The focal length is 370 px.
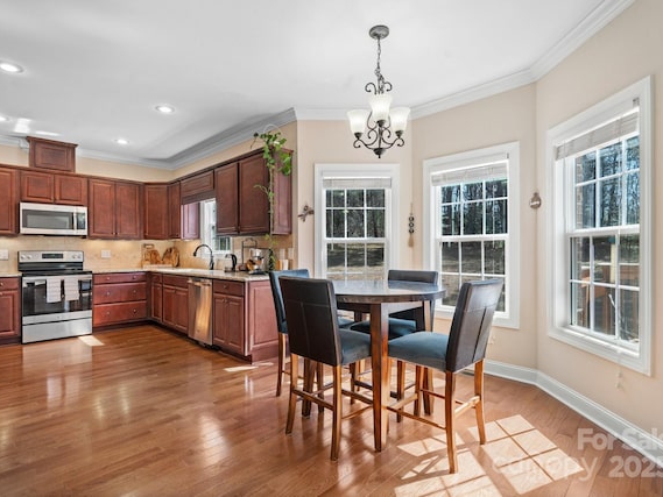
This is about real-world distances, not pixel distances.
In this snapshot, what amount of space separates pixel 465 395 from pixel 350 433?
1.13 metres

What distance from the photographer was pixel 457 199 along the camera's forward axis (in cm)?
385

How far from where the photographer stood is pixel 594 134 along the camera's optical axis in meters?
2.62

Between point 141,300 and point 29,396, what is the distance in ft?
8.82

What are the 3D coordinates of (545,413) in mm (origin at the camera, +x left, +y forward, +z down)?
(-1518, 2674, 1173)

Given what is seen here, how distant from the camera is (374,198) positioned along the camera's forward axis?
4.13m

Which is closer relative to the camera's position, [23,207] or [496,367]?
[496,367]

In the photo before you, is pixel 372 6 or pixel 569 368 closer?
pixel 372 6

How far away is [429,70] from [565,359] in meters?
2.61

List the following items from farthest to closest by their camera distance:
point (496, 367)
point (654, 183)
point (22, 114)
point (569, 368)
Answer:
point (22, 114) > point (496, 367) > point (569, 368) > point (654, 183)

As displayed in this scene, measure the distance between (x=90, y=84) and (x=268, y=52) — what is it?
1828mm

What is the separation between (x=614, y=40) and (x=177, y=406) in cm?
391

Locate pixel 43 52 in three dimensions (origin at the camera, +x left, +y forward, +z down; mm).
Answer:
(2251, 2881, -1531)

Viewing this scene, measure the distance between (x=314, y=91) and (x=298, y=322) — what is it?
8.05ft

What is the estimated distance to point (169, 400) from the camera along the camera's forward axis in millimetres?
2852

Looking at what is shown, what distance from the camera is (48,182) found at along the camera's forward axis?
5.08 metres

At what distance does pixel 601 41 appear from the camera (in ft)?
8.38

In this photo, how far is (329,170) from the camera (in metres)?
4.08

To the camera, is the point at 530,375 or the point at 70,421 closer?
the point at 70,421

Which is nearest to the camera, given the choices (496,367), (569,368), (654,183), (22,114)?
(654,183)

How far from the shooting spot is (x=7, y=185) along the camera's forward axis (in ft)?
15.6

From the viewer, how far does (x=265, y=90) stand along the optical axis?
3.64 metres

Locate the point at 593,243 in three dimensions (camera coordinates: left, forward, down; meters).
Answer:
(-1.90, 2.74, -0.03)
